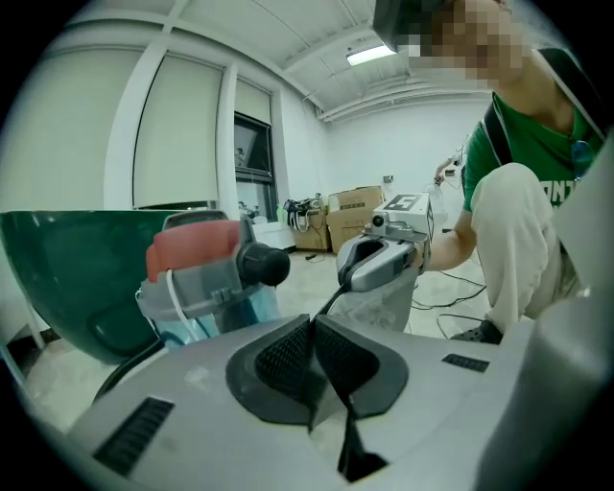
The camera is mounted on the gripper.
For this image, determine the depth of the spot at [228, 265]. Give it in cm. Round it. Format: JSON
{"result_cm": 21}

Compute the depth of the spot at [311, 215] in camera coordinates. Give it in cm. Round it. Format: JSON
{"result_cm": 164}

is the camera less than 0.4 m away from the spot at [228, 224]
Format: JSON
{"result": true}

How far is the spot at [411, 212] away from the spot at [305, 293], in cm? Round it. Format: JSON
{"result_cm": 77}

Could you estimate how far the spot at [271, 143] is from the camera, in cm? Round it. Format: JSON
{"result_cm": 183}

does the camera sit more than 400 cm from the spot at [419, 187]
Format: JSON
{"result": false}

